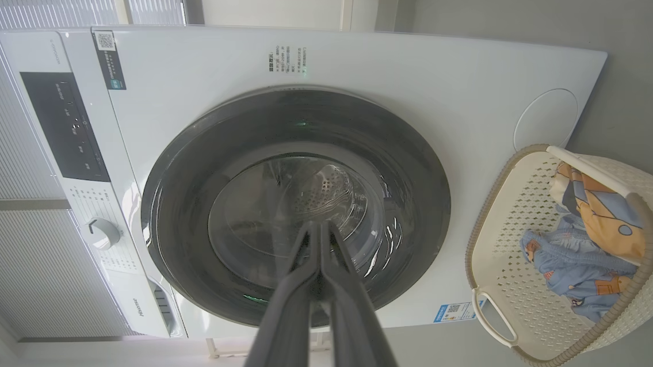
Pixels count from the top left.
I'd like to know which is nearer the camera: the spot at 125,110 or the spot at 210,240. Answer in a sentence.
=> The spot at 125,110 is nearer.
depth from camera for the door located at 186,195
Tell me briefly.
=> Close to 14.8 in.
Could you figure out which of the spot at 433,339 and the spot at 236,285 is farther away? Answer in a sentence.
=> The spot at 433,339 is farther.
Which is further off, the spot at 54,109 or the spot at 544,330? Answer in a sentence.
=> The spot at 544,330 lies farther out.
